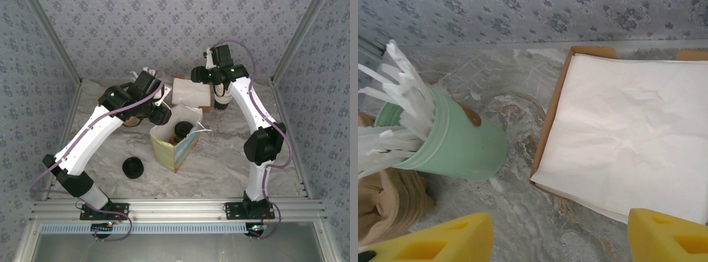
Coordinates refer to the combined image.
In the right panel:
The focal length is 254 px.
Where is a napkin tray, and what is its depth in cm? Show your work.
Location: (640, 133)
Edge pixels: (619, 221), (642, 60)
Apparent size = sqrt((642 - 619)^2 + (221 - 60)^2) = 163 px
True size: about 21.2 cm
Distance = focal length * true size / apparent size = 254 * 21.2 / 163 = 33.0 cm
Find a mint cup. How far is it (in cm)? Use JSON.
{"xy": [446, 142], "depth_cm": 30.3}
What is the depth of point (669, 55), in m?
0.374
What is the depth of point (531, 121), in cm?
42.5
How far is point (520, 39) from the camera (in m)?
0.501
